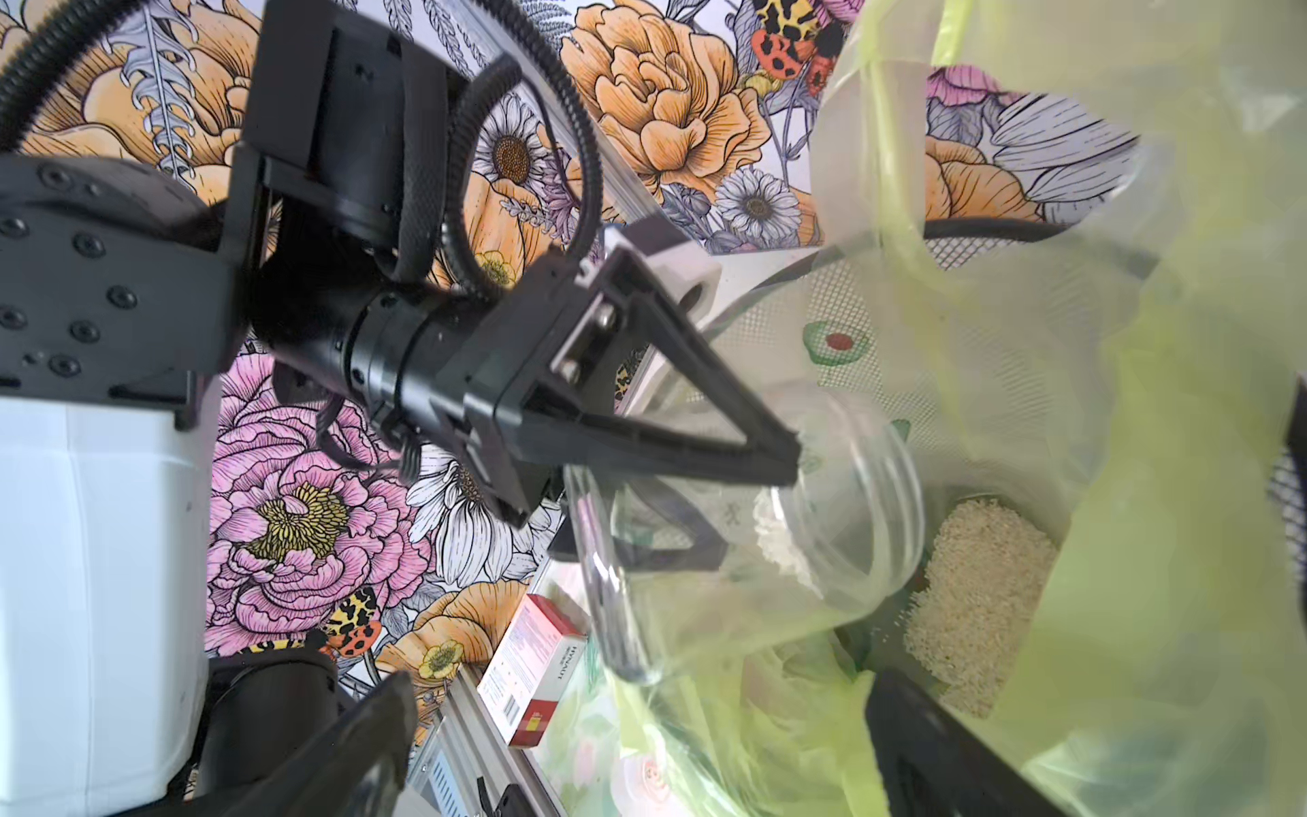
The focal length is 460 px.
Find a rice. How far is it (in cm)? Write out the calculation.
Pixel: (991, 563)
Edge pixels: (942, 682), (1011, 511)
Span in the image = √((1011 − 942)² + (682 − 511)²) = 184 px
Actual span ≈ 12.7 cm
Distance = focal length × actual span / span in the image = 460 × 12.7 / 184 = 31.8 cm
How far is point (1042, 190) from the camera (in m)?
0.410
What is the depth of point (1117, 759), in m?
0.103
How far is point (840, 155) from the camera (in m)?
0.184
